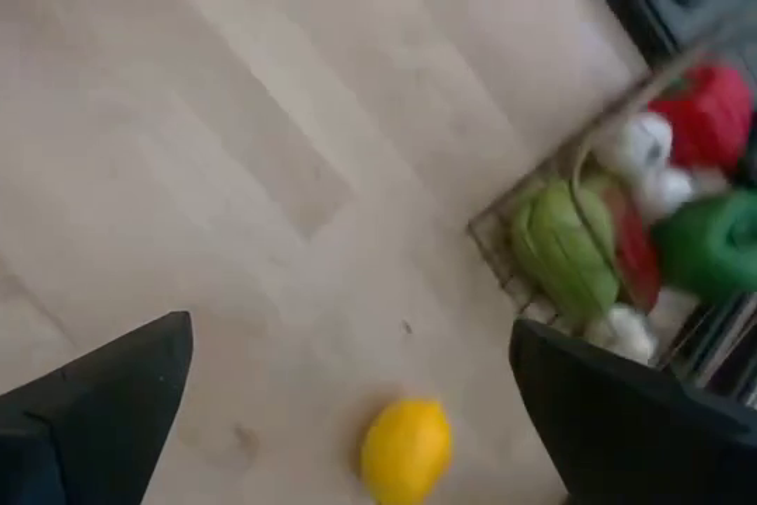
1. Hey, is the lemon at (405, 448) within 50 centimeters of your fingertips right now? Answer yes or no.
yes
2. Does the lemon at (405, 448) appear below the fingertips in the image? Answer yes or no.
yes
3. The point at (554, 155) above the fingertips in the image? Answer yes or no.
yes
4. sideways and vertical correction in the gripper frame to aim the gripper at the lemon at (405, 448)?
right: 4.5 centimeters, down: 15.1 centimeters
